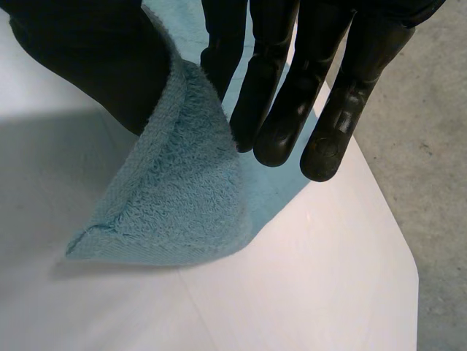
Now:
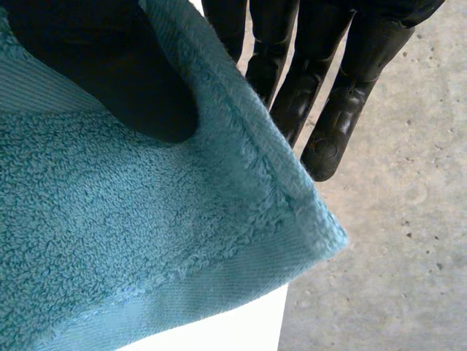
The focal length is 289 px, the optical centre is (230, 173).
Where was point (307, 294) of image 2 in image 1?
[440, 301]
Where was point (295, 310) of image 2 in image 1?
[428, 316]
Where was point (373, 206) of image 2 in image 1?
out of view
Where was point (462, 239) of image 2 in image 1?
out of view
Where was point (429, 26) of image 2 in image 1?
out of view
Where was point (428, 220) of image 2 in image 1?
out of view
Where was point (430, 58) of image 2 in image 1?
out of view
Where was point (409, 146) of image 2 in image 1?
out of view
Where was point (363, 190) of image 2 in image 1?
out of view
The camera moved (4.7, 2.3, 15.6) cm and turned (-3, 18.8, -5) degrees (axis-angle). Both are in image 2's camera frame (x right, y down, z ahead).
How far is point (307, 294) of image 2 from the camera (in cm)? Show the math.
Match in image 1: (440, 301)
Lens distortion: small
Corrected for the turn = (440, 301) rotated by (3, -18.8, 5) degrees = (308, 277)
Disparity in y = 277 − 294 = -17 px
Pixels from centre = 277 − 173 = 104 px
Depth = (focal length × move down − pixels from centre × move ahead) / disparity = (289 × 2.3 − 104 × 15.6) / (-17) = (664.7 − 1622.4) / (-17) = -957.7 / (-17) = 56.3 cm
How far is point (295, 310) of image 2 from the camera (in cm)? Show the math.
Match in image 1: (428, 316)
Lens distortion: small
Corrected for the turn = (428, 316) rotated by (3, -18.8, 5) degrees = (298, 290)
Disparity in y = 290 − 310 = -20 px
Pixels from centre = 290 − 173 = 117 px
Depth = (focal length × move down − pixels from centre × move ahead) / disparity = (289 × 2.3 − 117 × 15.6) / (-20) = (664.7 − 1825.2) / (-20) = -1160.5 / (-20) = 58.0 cm
